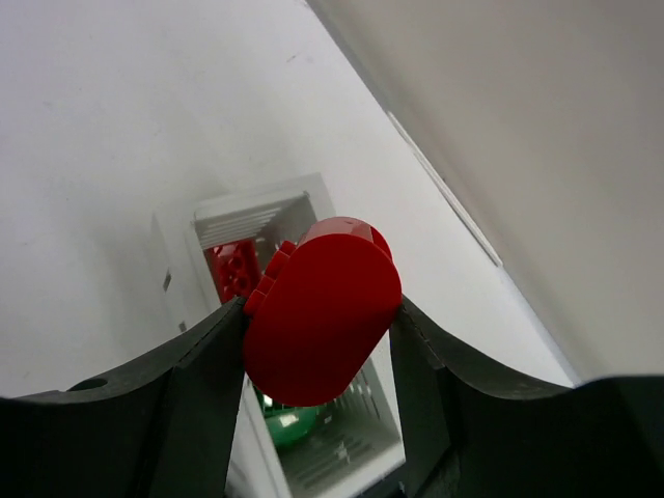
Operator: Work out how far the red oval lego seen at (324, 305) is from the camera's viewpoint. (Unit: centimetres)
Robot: approximately 12.4 centimetres
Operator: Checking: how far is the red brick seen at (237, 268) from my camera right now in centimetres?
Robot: approximately 34.0 centimetres
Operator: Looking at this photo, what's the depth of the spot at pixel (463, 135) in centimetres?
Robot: approximately 45.3 centimetres
